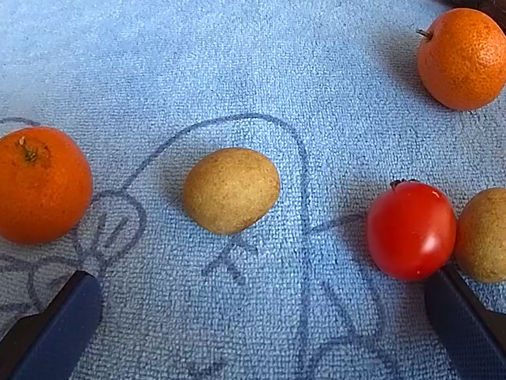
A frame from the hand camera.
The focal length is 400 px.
**If the red tomato near (411, 230) is dragged toward the brown kiwi near (230, 190), which side of the red tomato near (411, 230) leads, left or right?**
left

**If the brown kiwi near (230, 190) were nudged slightly leftward in the image, would it get farther sideways from the red tomato near (411, 230)?**
yes

